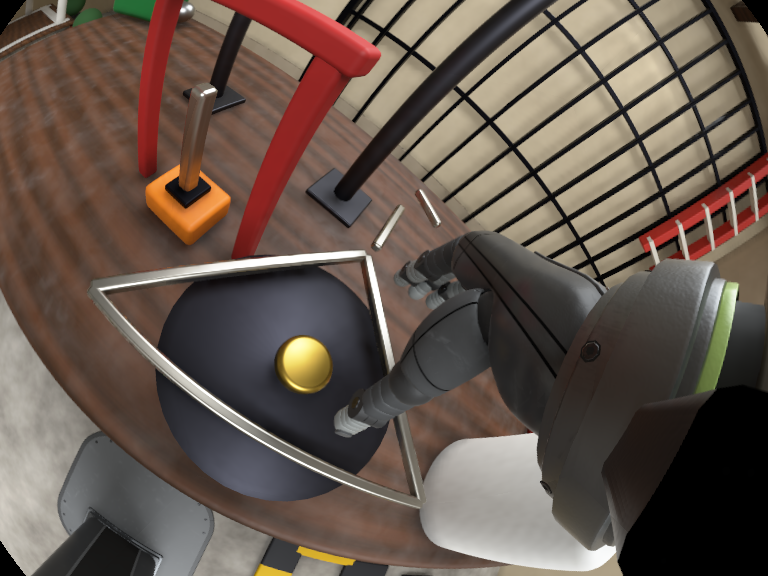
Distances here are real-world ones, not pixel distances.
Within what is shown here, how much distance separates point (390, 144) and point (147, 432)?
0.471 m

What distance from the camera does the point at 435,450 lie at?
1.250ft

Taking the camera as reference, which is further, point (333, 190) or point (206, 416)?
point (333, 190)

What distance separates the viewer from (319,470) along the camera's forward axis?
5.66 inches

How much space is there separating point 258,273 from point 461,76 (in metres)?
0.324

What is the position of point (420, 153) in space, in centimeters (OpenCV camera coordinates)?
(23.7, -87.5, 164.8)

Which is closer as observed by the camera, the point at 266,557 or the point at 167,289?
the point at 167,289

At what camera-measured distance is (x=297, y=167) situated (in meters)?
0.449

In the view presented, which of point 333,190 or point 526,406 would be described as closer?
point 526,406

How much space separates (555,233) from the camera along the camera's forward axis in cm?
166.0

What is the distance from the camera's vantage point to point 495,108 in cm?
127.1

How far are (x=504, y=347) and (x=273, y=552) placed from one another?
121.1 cm

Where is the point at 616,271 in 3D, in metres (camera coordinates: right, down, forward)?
(1.676, -0.119, 1.502)

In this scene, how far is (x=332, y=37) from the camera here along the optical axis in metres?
0.111

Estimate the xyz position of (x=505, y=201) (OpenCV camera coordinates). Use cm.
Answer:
(80.9, -57.6, 166.2)

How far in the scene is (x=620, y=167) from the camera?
3.766ft

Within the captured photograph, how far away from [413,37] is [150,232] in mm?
1663

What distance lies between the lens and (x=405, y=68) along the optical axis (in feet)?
4.163

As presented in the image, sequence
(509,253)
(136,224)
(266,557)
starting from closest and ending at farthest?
(509,253), (136,224), (266,557)

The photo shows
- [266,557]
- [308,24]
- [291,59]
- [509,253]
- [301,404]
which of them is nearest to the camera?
[509,253]

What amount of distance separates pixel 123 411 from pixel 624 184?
2.071 metres

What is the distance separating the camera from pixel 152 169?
10.51 inches

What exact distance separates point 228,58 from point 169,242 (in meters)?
0.350
